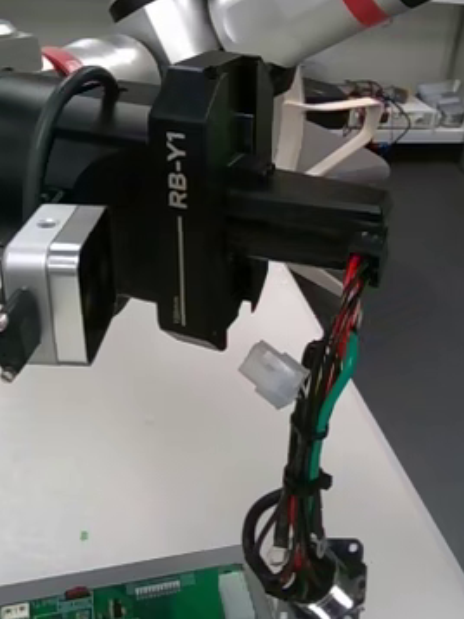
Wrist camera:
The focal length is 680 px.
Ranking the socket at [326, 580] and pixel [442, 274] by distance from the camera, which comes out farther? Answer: Pixel [442, 274] is further away.
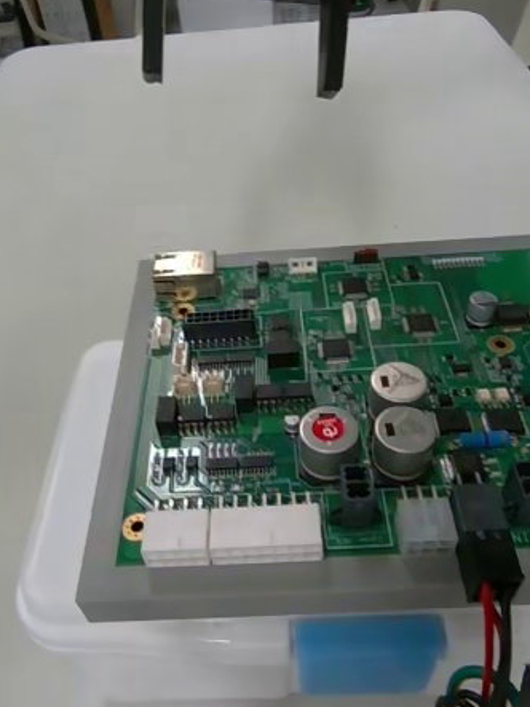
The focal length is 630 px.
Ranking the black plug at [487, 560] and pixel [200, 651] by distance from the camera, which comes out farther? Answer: Pixel [200, 651] is further away.
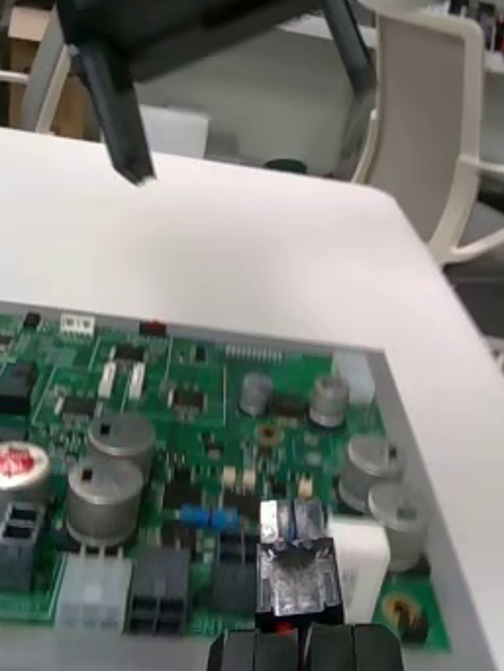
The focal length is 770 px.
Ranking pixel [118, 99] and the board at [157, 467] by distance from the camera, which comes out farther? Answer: Pixel [118, 99] is further away.
